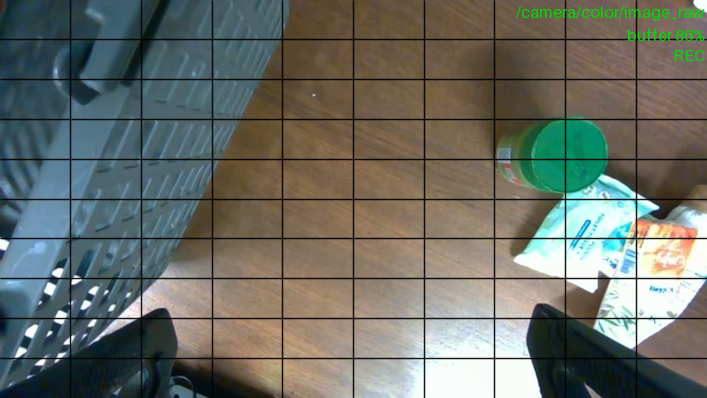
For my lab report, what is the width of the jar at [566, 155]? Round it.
about 6 cm
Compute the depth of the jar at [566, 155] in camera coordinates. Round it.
about 30 cm
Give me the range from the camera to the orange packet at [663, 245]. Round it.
about 34 cm
